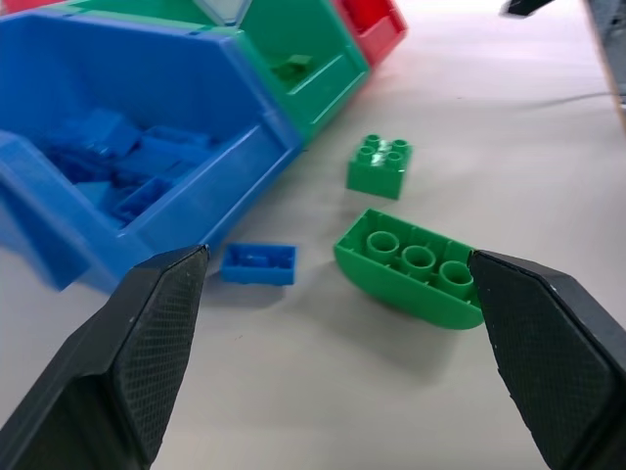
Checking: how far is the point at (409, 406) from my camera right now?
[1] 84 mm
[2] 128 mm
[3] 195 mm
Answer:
2
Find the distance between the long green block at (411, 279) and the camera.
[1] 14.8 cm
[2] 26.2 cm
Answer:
1
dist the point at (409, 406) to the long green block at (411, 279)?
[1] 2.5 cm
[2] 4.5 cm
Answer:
2
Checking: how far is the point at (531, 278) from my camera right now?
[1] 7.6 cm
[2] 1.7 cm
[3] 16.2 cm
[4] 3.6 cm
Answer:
1
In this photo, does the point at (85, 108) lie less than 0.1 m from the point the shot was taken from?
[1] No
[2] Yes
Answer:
1
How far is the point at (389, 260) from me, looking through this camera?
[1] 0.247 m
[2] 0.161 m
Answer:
2
